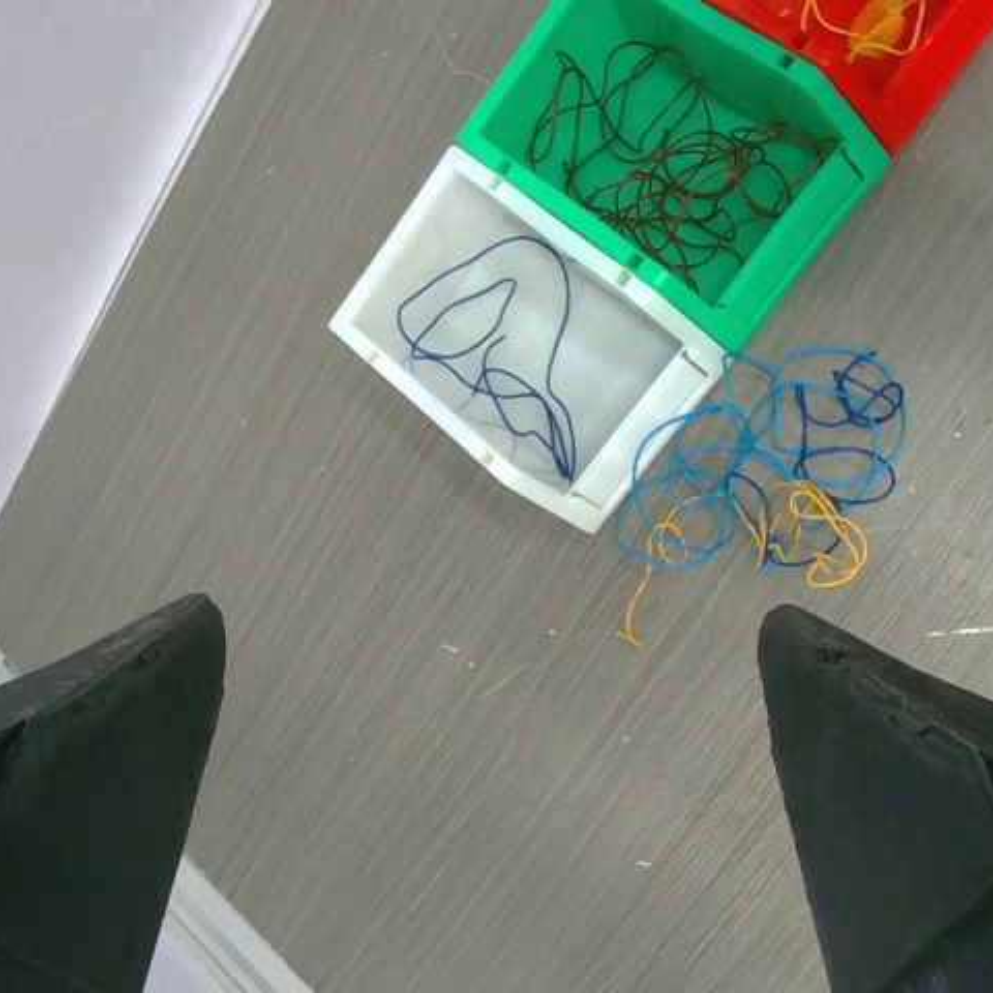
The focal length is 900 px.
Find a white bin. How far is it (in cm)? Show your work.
Pixel: (640, 363)
Edge pixels: (388, 239), (644, 438)
Size in pixels = sqrt((644 - 388)^2 + (438 - 239)^2) = 324 px
Actual size ≈ 17.6 cm
Distance from the camera = focal length * actual size / size in pixels = 900 * 17.6 / 324 = 48.9 cm
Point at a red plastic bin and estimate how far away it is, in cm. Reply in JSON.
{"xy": [888, 46], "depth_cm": 42.5}
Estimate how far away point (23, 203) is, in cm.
58.8
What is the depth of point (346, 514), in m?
0.58
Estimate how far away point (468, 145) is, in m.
0.47
